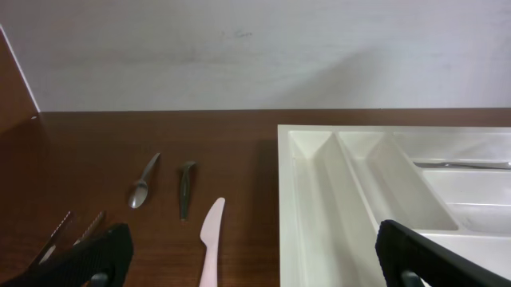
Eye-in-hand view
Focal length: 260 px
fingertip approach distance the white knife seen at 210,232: 16 cm
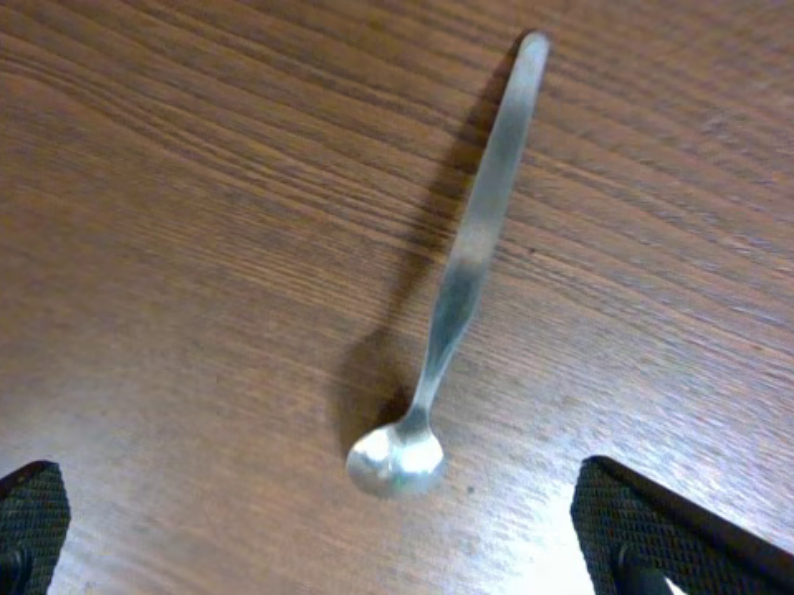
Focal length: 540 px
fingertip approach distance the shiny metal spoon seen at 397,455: 5 cm
